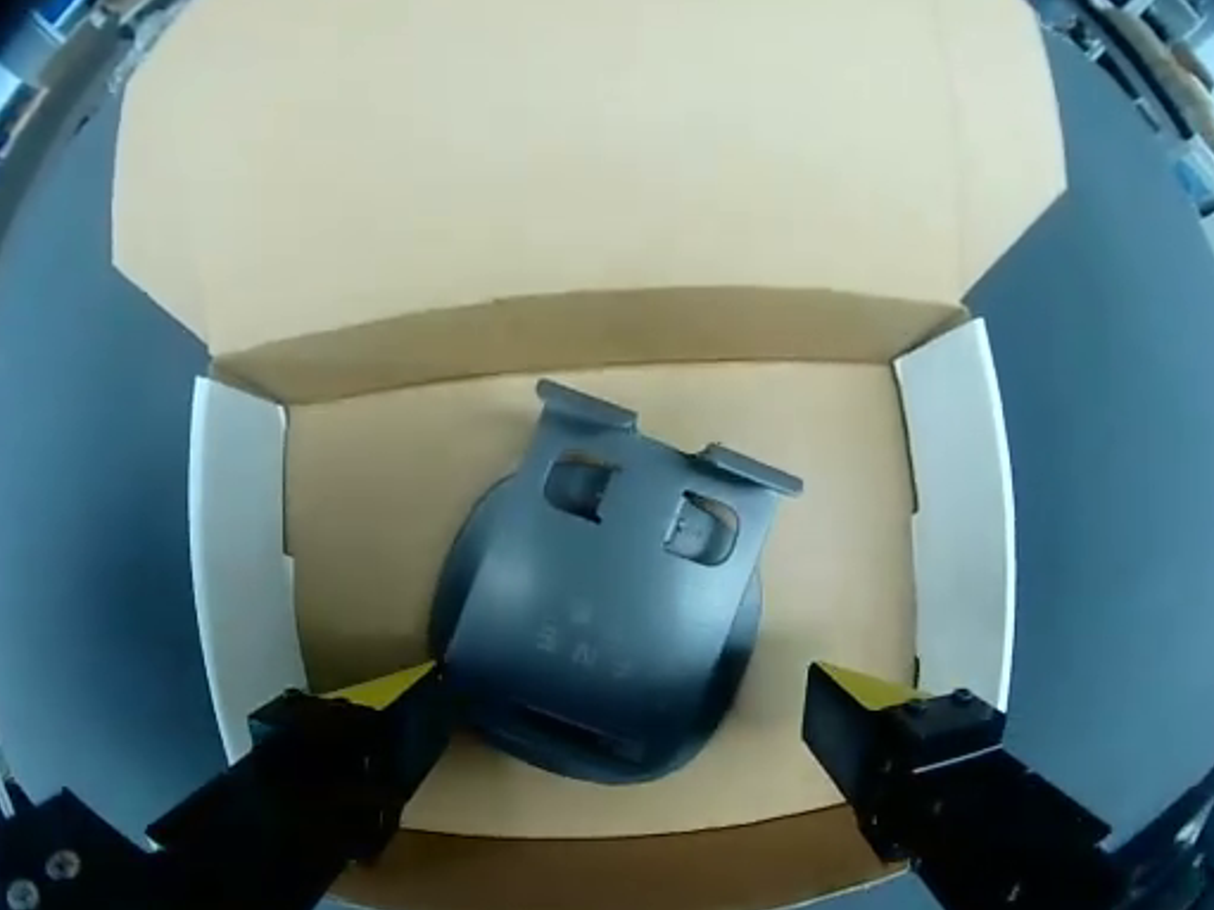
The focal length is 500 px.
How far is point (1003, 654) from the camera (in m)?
0.097
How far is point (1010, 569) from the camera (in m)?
0.099
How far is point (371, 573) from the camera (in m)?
0.132
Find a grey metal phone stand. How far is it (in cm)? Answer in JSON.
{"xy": [595, 614], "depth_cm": 11.7}
